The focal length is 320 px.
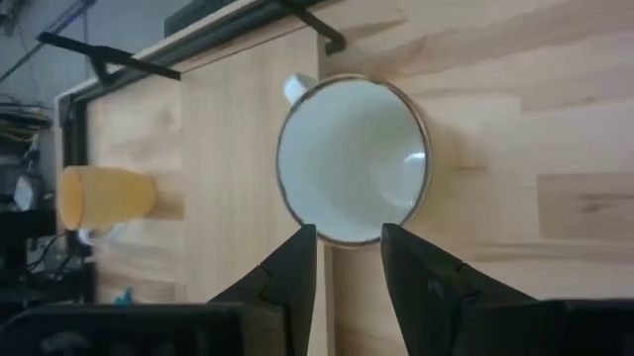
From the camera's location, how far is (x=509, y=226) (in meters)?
0.227

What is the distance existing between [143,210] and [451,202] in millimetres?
433

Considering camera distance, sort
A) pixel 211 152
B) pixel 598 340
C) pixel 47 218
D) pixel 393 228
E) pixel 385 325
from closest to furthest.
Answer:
pixel 598 340 < pixel 393 228 < pixel 385 325 < pixel 211 152 < pixel 47 218

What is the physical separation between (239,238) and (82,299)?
1.661 ft

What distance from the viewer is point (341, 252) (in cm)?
31.0

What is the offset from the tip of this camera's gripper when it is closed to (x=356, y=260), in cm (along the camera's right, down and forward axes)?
(2.5, 5.7, 19.2)

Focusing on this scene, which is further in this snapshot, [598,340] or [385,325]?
[385,325]

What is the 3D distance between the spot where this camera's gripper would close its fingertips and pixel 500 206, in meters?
0.172

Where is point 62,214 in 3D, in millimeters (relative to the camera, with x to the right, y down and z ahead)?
(-349, 46, 436)

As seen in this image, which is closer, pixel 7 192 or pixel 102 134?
pixel 102 134

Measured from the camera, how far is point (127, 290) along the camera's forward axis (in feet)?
1.797

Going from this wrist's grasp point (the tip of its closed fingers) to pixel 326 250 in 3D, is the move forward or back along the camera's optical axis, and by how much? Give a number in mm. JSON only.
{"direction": "forward", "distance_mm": 167}

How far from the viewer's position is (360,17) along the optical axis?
294 mm

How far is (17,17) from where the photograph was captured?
3645 millimetres

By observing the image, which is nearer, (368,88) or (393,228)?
(393,228)

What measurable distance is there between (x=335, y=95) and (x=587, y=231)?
182 mm

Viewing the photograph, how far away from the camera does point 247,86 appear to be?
309mm

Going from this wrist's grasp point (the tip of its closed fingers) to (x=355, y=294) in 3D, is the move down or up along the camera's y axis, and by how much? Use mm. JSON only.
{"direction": "down", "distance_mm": 89}

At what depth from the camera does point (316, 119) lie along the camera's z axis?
7.72 inches

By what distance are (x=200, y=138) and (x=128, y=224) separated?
0.299 metres

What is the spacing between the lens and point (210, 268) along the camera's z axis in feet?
1.135

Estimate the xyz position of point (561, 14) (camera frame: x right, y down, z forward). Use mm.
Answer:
(161, -110, 211)

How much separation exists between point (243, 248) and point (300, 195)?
5.95 inches

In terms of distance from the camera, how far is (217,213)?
1.104 ft

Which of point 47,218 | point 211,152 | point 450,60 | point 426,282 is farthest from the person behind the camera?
point 47,218

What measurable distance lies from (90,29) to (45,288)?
112.10 inches

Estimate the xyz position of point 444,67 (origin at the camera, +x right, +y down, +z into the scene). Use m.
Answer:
(0.101, -0.090, 0.255)
